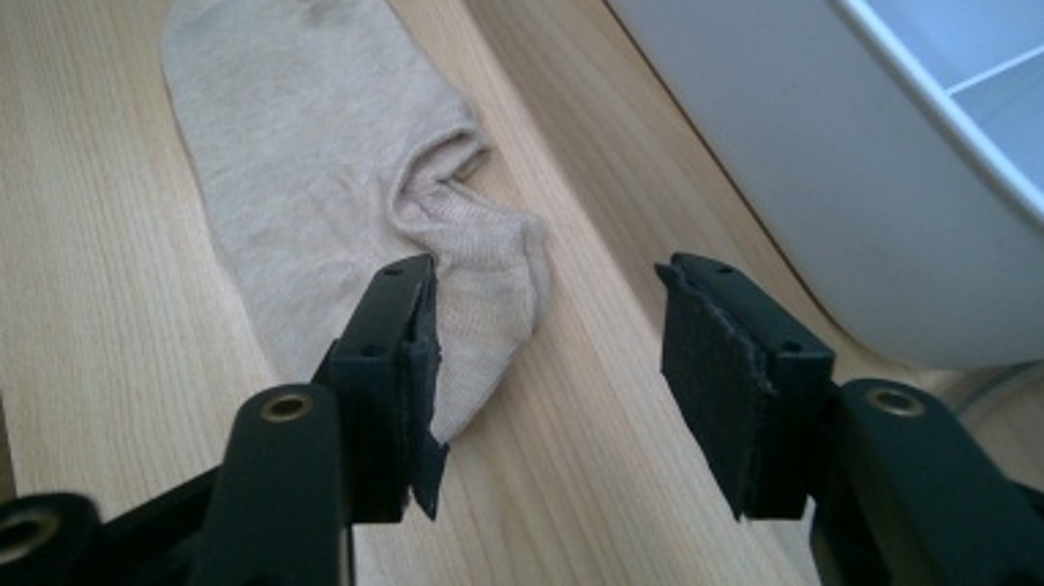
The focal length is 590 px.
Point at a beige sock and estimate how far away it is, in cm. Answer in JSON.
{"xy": [333, 137], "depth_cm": 19.3}
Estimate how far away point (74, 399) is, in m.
0.167
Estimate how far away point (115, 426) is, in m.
0.164
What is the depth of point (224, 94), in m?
0.200
